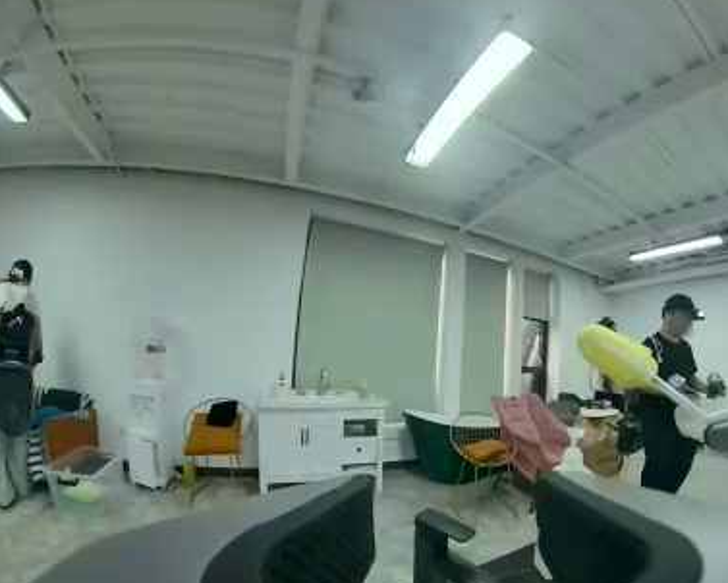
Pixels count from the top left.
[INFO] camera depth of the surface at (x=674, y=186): 167 cm
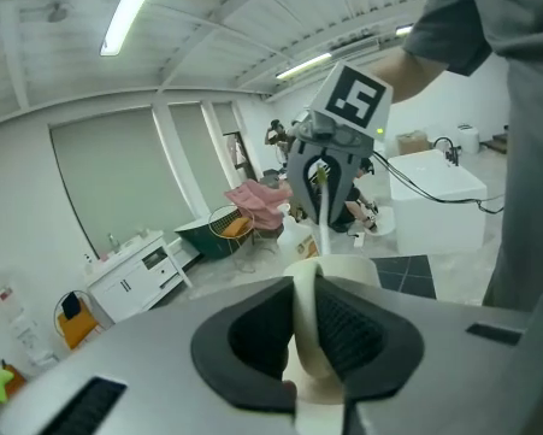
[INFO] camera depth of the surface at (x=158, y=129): 250 cm
